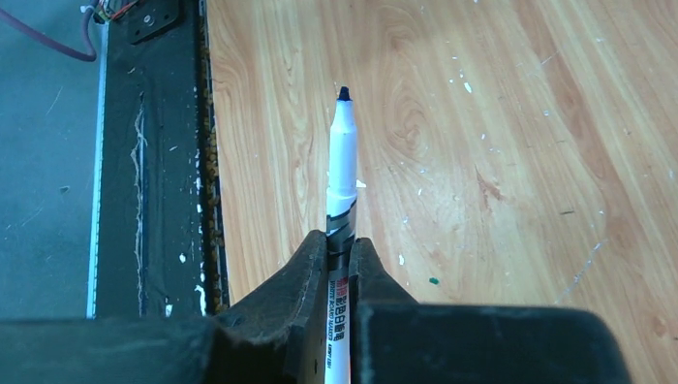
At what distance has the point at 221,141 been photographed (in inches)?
14.38

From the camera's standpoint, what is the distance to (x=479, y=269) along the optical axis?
24.6 cm

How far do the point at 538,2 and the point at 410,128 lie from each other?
0.121 m

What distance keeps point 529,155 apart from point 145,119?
1.145 ft

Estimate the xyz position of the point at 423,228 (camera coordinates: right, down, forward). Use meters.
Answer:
(0.055, 0.024, 0.268)

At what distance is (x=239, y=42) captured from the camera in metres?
0.390

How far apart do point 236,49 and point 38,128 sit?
0.276m

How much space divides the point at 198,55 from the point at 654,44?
0.371 m

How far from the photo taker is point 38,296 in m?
0.408

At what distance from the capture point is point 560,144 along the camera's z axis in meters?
0.246

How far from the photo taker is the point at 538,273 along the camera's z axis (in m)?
0.232

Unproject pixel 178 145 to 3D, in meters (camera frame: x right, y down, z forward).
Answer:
(-0.145, -0.042, 0.385)

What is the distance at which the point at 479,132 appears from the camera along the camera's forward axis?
0.269 meters

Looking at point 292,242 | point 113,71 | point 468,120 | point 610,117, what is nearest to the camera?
point 610,117

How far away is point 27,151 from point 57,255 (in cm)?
15.2

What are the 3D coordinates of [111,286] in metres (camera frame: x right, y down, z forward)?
(-0.197, 0.082, 0.369)

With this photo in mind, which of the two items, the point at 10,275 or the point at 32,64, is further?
the point at 32,64

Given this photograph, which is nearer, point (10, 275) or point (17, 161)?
point (10, 275)

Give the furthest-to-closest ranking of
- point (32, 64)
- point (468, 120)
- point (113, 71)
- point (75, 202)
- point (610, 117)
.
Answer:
point (32, 64) → point (113, 71) → point (75, 202) → point (468, 120) → point (610, 117)

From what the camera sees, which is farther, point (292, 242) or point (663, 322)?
point (292, 242)

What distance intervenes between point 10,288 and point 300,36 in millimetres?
383

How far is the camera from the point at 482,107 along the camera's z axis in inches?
10.73

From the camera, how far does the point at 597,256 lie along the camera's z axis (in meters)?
0.221
